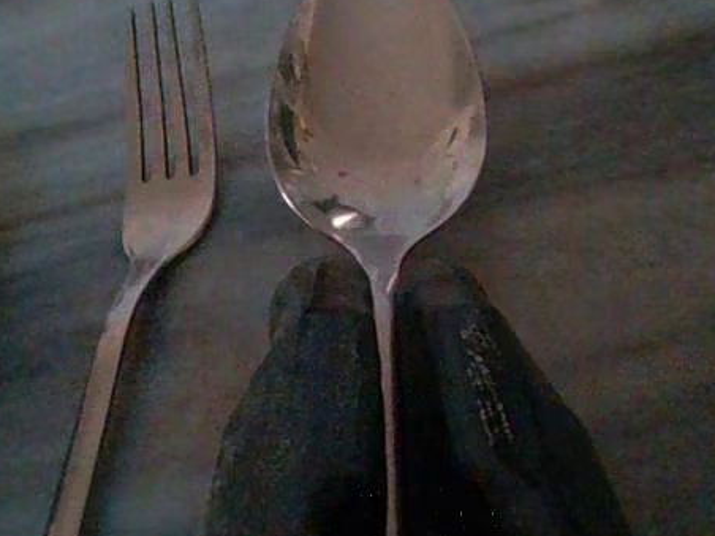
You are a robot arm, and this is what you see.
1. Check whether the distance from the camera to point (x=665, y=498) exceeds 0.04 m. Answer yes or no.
yes
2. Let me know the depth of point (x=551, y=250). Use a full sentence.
Point (x=551, y=250) has a depth from the camera of 0.115 m.
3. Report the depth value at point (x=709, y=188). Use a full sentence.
The camera sees point (x=709, y=188) at a depth of 0.117 m.
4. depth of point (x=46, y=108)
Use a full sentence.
As far as I can tell, point (x=46, y=108) is 0.177 m from the camera.
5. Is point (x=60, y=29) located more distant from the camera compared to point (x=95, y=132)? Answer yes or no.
yes
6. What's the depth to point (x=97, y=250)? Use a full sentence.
The camera depth at point (x=97, y=250) is 0.136 m.
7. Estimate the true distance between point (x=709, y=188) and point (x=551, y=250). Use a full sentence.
Point (x=709, y=188) and point (x=551, y=250) sit about 0.030 m from each other.
